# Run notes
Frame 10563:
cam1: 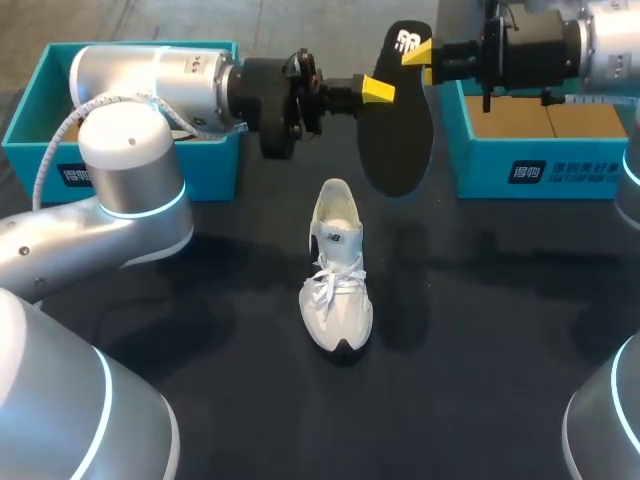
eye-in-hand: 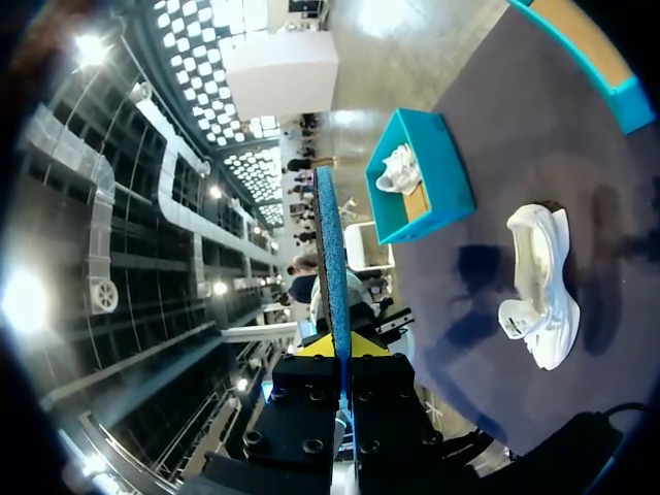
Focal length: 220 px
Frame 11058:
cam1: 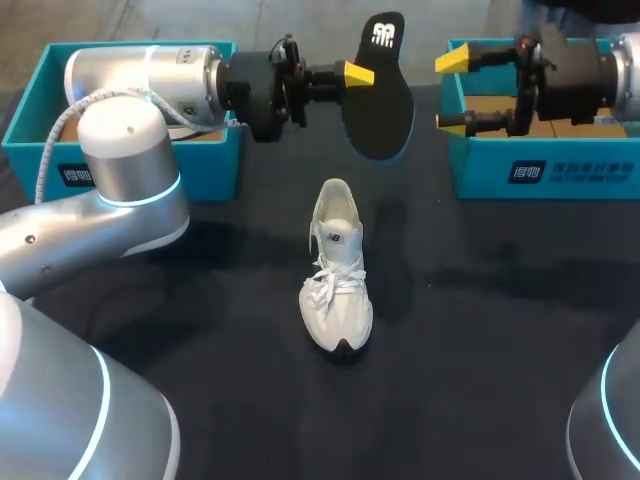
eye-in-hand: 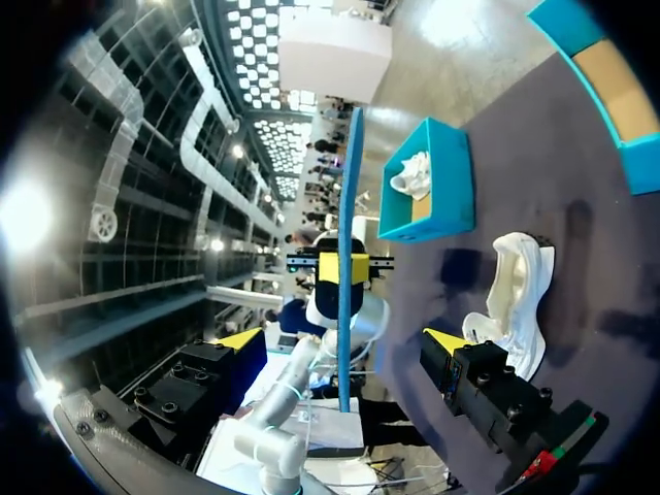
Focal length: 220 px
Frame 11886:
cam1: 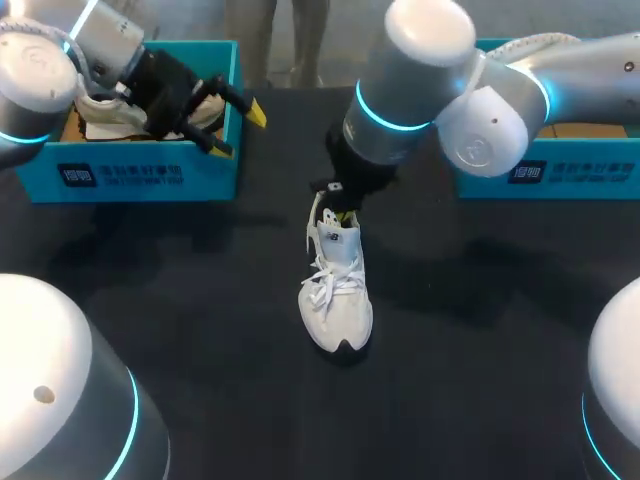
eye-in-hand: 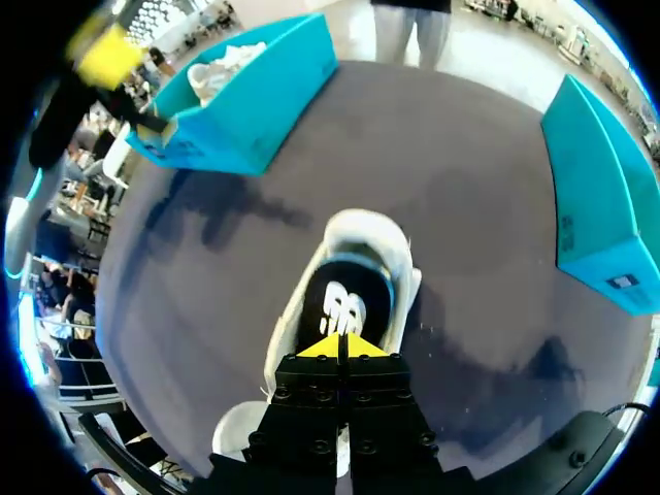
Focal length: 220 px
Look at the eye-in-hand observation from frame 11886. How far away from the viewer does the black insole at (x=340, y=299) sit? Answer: 0.13 metres
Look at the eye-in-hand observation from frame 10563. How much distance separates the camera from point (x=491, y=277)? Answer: 0.42 metres
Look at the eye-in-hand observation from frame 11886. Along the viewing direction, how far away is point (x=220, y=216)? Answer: 0.27 metres
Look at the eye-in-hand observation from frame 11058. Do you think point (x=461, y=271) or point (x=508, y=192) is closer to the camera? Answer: Point (x=508, y=192)
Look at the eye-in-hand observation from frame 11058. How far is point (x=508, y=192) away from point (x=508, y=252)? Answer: 0.18 metres
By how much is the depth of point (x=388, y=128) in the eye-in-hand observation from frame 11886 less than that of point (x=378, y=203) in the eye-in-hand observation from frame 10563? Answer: 0.54 metres
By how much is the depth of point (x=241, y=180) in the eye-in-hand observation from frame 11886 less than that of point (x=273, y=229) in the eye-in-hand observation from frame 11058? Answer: 7.42 metres
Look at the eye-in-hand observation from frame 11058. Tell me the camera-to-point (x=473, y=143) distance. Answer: 0.47 metres
